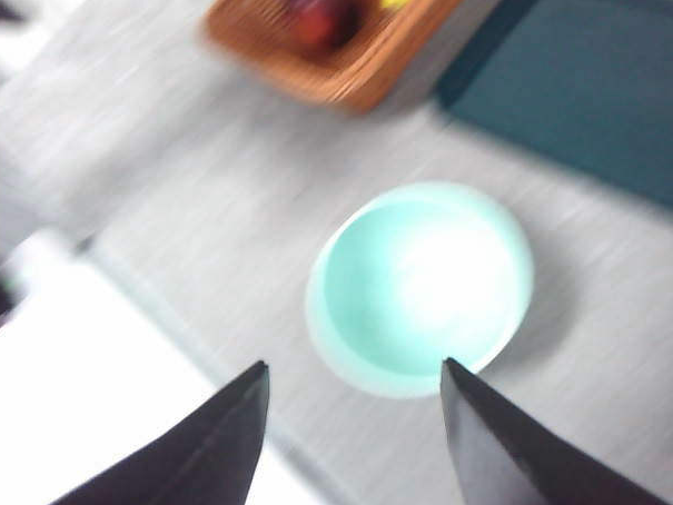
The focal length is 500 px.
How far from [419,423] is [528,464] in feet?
0.771

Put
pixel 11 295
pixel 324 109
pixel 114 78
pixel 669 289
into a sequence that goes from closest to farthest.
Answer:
pixel 669 289
pixel 324 109
pixel 11 295
pixel 114 78

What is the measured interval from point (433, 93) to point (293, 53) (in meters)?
0.150

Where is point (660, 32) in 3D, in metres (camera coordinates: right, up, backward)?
(0.221, 0.150, -0.337)

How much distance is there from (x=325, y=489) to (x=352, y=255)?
0.472 feet

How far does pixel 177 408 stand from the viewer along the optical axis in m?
0.368

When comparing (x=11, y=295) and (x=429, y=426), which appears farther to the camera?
(x=11, y=295)

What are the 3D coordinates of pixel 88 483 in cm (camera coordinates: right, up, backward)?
(-3.6, -3.4, -7.4)

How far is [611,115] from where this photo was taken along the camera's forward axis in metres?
0.326

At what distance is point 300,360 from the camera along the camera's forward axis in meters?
0.345

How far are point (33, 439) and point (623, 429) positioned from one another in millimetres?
423

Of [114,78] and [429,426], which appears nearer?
[429,426]

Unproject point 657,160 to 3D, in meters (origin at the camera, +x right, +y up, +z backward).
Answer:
(0.196, 0.056, -0.302)

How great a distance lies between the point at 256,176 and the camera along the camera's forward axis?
0.432 m

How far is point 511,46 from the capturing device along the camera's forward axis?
381 millimetres

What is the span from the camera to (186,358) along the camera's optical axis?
385mm

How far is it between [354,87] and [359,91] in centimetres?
2.9

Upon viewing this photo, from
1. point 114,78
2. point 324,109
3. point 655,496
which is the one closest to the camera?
point 655,496

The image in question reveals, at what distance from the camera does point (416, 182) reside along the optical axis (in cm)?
36.7

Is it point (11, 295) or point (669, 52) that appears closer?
point (669, 52)

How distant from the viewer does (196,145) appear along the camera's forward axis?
47.8cm

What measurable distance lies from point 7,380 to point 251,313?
243 millimetres

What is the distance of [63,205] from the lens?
0.514 meters
